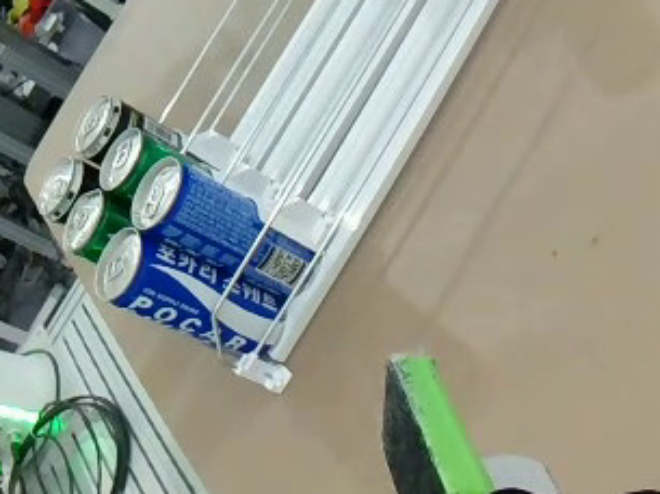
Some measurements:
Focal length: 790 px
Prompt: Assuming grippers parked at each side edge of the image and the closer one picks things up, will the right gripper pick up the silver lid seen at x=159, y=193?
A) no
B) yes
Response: A

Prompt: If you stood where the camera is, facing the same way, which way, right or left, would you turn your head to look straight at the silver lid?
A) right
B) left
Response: B

